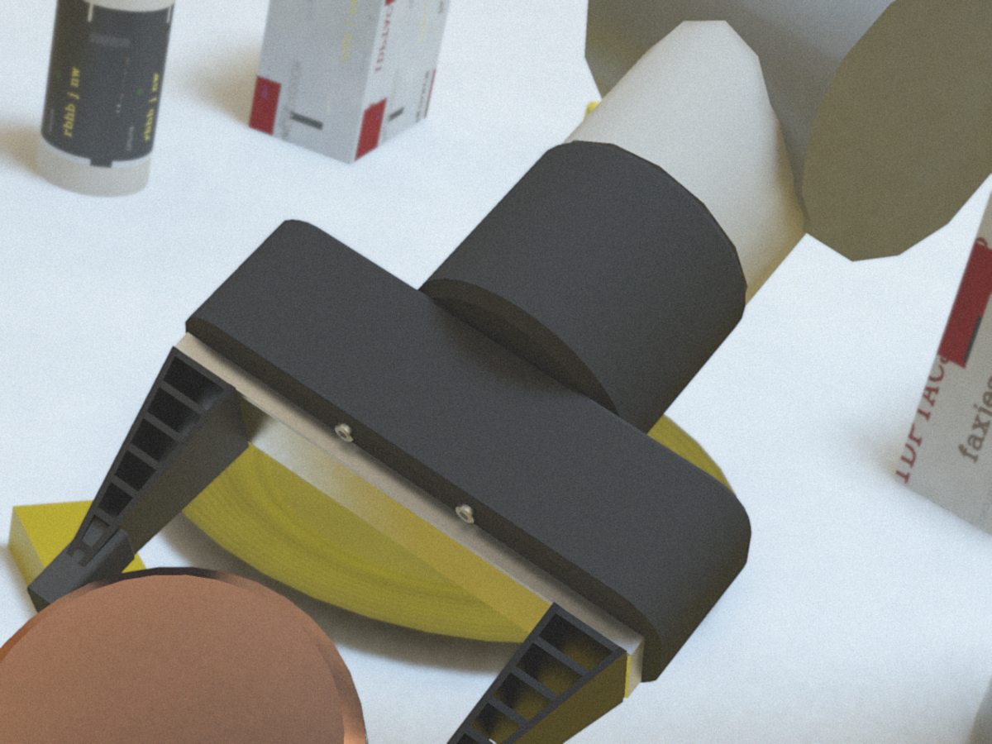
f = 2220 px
How far into the scene is the spot at (720, 321), counting from the camera? Tell me briefly.
Answer: It's about 0.515 metres away.
Estimate the camera's range to the spot at (848, 514). Tell me briefly.
Answer: Around 0.901 metres.
is the camera less than 1.1 metres away from the spot at (465, 531)
(Y/N)
Answer: Y
